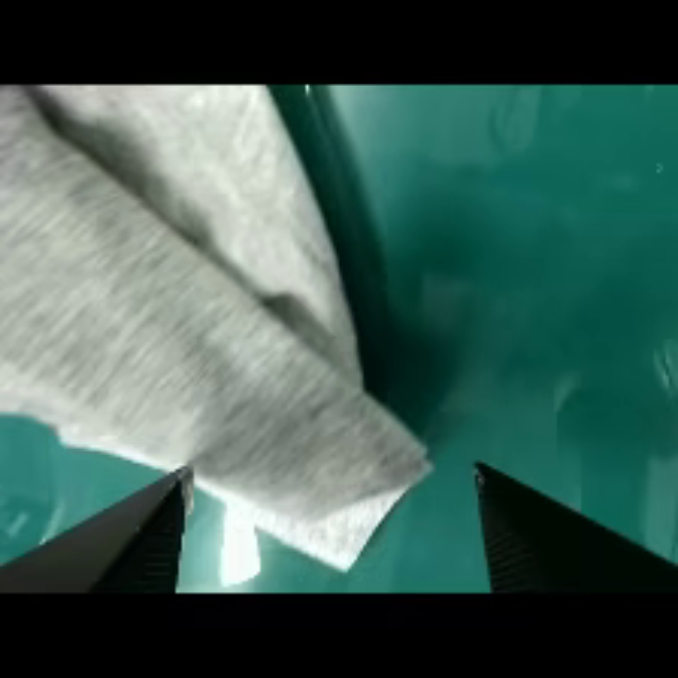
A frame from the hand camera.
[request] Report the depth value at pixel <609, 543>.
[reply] About 118 millimeters from the camera.
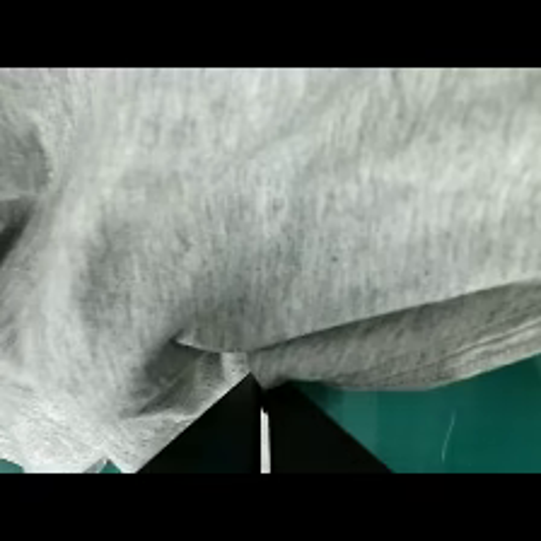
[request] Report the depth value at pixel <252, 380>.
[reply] About 155 millimeters from the camera.
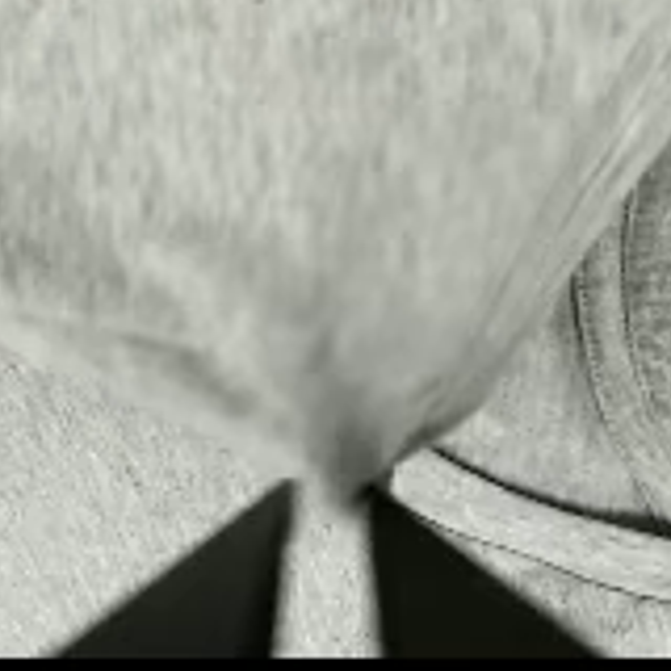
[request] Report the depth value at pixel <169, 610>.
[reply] About 115 millimeters from the camera.
